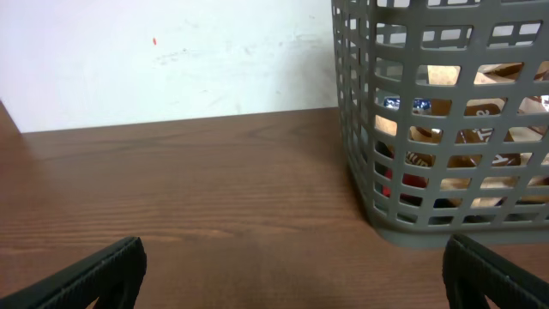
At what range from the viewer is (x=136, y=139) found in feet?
1.811

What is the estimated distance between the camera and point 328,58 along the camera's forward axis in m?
0.570

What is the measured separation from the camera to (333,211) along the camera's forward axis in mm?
345

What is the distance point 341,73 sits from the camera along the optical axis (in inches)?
12.65

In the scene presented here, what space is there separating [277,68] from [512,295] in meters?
0.558

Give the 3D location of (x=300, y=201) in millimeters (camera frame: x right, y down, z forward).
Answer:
(31, 61, 365)

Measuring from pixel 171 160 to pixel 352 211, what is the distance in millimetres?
309

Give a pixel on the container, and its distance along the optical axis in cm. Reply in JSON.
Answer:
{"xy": [412, 233], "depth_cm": 27.7}

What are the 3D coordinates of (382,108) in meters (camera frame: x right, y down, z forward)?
(0.079, -0.035, 0.210)

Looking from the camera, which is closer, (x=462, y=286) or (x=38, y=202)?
(x=462, y=286)

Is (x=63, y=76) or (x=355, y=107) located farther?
(x=63, y=76)

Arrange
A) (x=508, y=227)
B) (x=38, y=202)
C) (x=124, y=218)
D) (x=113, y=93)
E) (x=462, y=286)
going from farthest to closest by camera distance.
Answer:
(x=113, y=93) > (x=38, y=202) > (x=124, y=218) > (x=508, y=227) > (x=462, y=286)

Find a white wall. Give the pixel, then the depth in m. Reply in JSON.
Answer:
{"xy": [172, 60], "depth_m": 0.562}

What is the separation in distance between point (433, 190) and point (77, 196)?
0.460 meters

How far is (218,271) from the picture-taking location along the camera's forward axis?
0.929 ft

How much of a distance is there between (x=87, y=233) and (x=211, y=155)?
0.682 ft

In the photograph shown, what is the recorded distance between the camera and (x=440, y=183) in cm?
22.1

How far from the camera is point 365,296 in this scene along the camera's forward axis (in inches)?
9.84

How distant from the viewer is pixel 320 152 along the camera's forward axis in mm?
464
